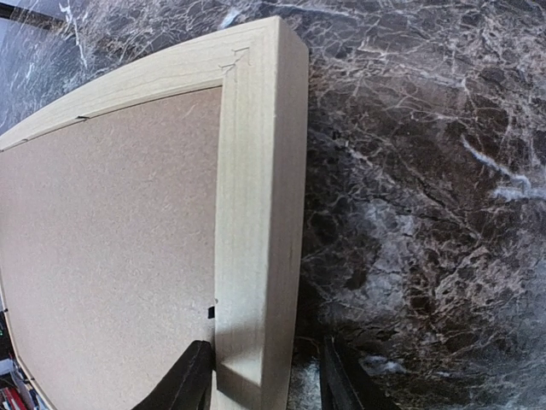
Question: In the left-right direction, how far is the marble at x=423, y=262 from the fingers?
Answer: right 48 millimeters

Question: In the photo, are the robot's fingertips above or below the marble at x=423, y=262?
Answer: below

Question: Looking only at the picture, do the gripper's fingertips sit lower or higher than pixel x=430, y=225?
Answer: lower

